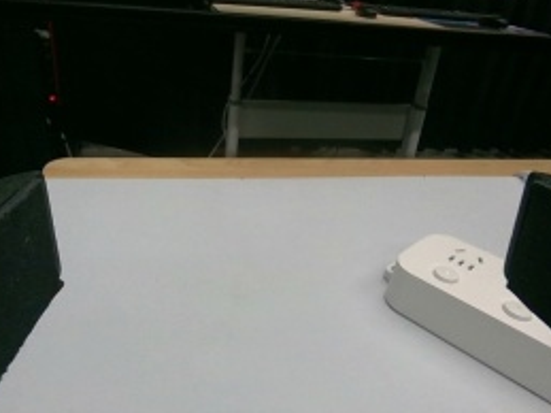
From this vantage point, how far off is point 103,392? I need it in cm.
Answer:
Roughly 21.8 cm.
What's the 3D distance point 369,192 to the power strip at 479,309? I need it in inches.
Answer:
My estimate is 8.4 in.
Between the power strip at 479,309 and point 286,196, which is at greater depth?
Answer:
That's point 286,196.
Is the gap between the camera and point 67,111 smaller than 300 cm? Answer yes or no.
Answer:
Yes
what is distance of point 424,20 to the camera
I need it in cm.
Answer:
Its depth is about 151.7 cm.
